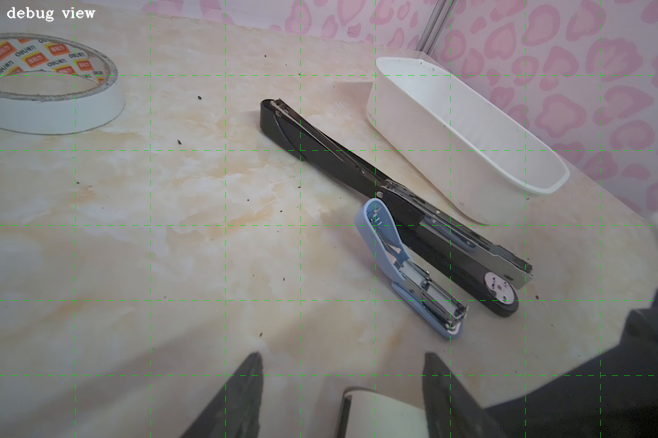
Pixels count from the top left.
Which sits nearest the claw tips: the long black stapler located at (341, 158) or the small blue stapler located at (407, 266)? The small blue stapler.
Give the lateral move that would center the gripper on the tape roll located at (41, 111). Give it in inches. 7.8 inches left.
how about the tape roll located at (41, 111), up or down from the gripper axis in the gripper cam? Up.
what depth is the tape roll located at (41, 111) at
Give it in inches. 7.1 inches.
